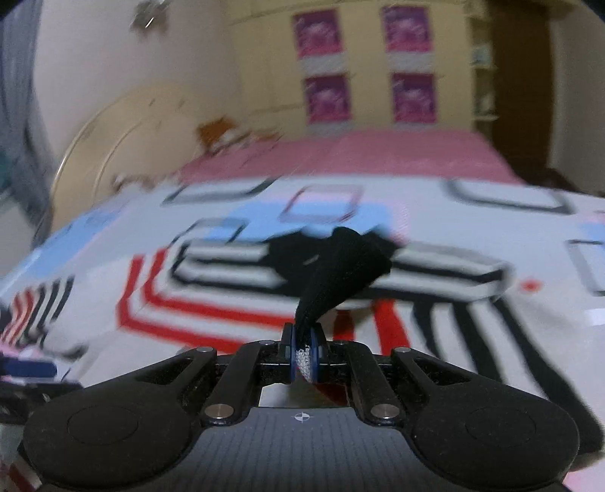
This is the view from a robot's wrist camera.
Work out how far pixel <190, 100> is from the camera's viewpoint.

Roughly 1.58 metres

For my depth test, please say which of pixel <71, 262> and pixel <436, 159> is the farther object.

Pixel <436, 159>

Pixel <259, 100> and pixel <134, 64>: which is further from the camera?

Pixel <259, 100>

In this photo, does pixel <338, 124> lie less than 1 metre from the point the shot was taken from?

No

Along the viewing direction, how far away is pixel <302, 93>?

Roughly 2.14 metres

